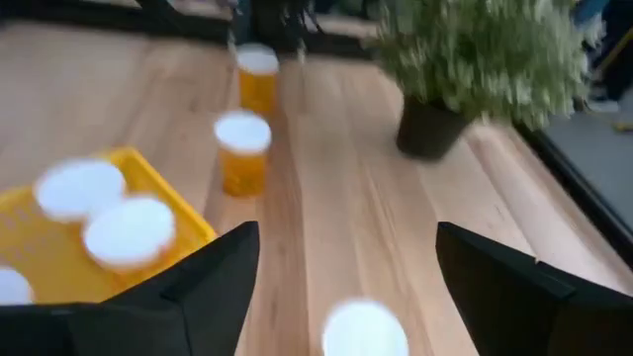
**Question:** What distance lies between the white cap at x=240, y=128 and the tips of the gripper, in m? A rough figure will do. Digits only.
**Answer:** 0.18

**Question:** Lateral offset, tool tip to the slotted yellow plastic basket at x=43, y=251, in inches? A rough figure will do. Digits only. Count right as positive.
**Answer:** -8

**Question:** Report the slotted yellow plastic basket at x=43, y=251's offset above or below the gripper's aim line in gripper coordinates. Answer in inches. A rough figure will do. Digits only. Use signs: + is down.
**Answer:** 3

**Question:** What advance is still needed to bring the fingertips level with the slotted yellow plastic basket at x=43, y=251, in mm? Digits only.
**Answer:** 99

